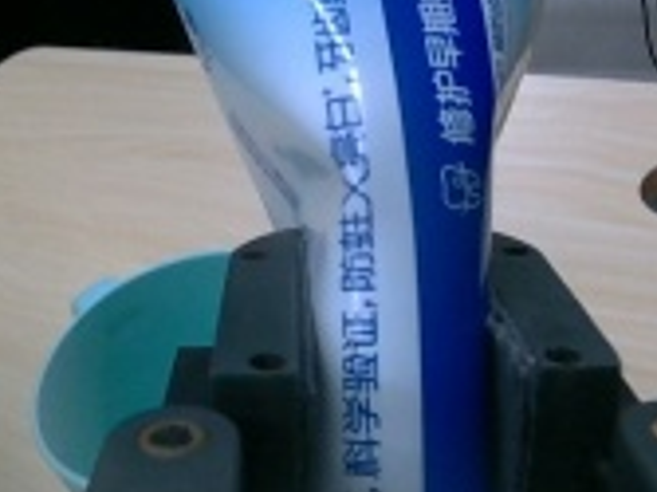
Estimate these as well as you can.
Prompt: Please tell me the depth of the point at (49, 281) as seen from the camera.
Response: Roughly 445 millimetres from the viewpoint.

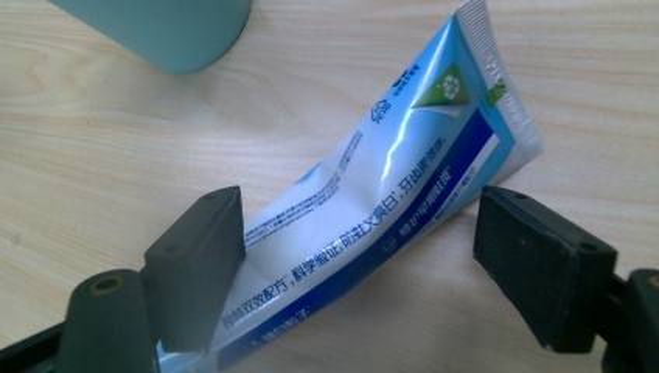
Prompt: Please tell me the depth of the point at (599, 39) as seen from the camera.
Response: Roughly 119 millimetres from the viewpoint.

